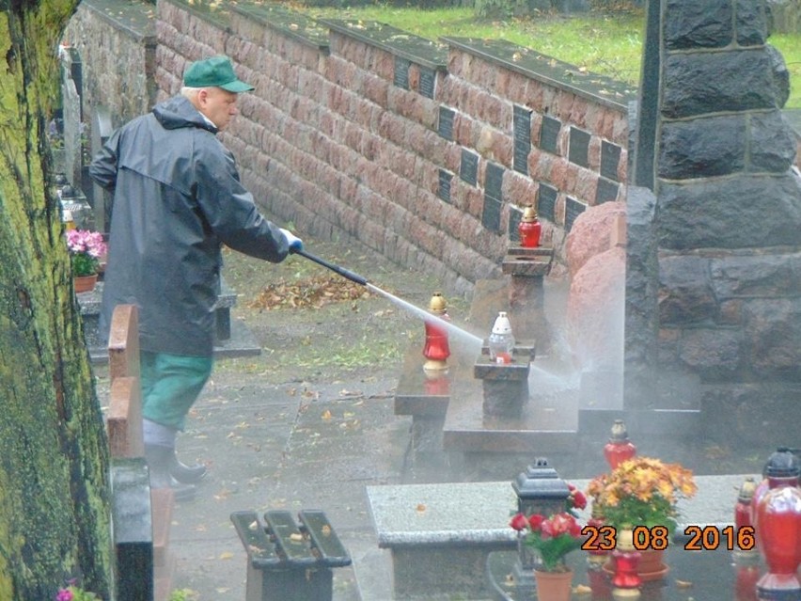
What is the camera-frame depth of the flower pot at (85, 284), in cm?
1908.6
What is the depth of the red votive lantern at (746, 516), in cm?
926.2
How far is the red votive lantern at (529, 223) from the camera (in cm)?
1452.1
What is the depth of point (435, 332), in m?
14.17
